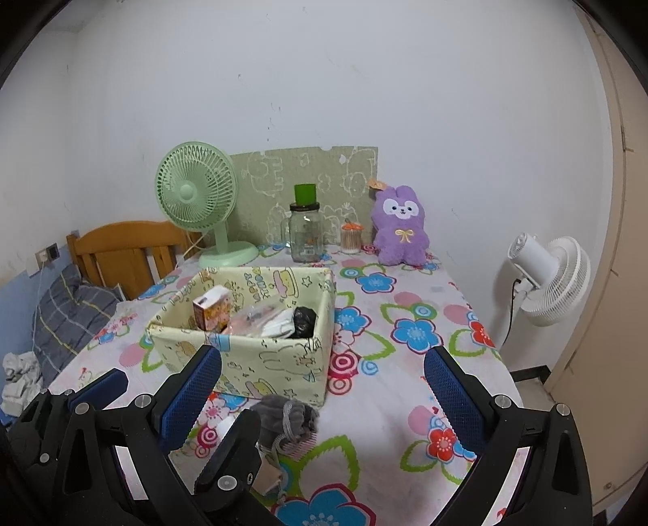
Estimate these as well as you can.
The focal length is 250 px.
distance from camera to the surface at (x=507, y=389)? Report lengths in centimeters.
approx. 22.7cm

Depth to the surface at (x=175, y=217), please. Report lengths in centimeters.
approx. 50.2cm

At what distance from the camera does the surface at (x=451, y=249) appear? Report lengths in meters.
approx. 0.688m

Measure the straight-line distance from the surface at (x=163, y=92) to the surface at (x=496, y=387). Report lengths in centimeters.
approx. 110.6cm

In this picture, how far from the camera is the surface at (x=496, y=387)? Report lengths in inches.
approx. 9.2in

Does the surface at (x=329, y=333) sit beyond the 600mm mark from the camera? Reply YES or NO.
NO

